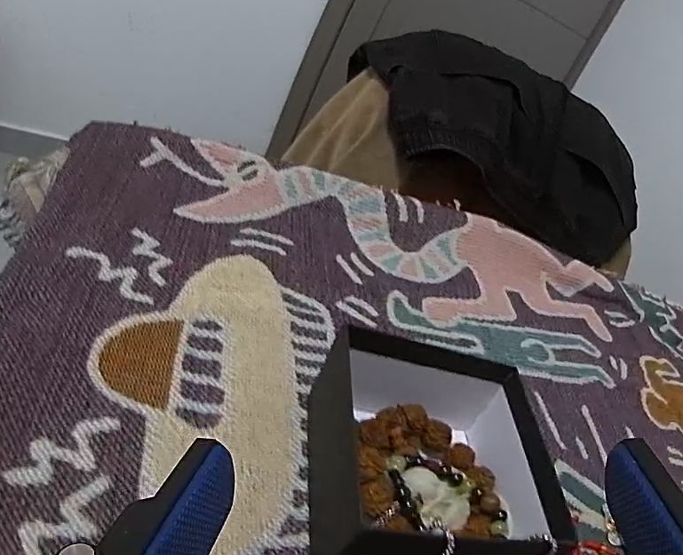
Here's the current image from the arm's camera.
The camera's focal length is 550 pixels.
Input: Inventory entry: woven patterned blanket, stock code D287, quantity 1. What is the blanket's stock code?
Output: The blanket's stock code is D287.
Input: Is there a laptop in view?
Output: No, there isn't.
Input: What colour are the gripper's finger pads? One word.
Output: Blue
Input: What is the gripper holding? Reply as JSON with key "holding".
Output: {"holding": null}
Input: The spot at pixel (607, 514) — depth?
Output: Approximately 297 millimetres
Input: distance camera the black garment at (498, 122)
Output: Approximately 696 millimetres
